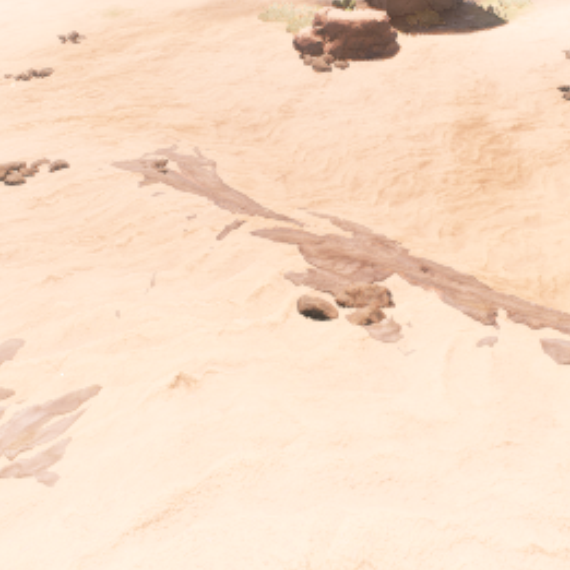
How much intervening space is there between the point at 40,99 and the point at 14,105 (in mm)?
367

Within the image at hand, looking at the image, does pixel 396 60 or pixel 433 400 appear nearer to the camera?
pixel 433 400

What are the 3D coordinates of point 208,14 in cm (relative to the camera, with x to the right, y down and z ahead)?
(-137, -496, 1229)

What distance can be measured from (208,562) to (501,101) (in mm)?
8097

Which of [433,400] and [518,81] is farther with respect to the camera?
[518,81]

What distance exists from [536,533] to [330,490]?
1.17 ft

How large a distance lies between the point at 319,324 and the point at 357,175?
17.1 ft

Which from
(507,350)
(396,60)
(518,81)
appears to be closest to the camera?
(507,350)

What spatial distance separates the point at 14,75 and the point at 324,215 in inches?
248

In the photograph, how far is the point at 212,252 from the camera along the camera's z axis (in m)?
3.02

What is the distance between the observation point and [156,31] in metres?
11.6

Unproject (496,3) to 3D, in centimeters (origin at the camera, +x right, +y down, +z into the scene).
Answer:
(383, -510, 1176)

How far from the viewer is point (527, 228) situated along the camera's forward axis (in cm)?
607

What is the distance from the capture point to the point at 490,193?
21.6 ft

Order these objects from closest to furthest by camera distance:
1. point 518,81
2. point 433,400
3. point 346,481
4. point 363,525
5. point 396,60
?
point 363,525, point 346,481, point 433,400, point 518,81, point 396,60

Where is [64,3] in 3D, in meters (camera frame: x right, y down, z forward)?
(-4.19, -5.45, 13.17)

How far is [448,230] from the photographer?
20.0 feet

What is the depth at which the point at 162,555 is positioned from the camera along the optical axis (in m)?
1.19

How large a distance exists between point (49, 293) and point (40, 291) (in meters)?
0.04

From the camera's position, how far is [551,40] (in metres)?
10.00

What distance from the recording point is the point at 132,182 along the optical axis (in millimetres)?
4959

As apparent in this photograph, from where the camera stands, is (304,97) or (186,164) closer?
(186,164)

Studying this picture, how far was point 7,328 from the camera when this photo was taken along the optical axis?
2.60 meters
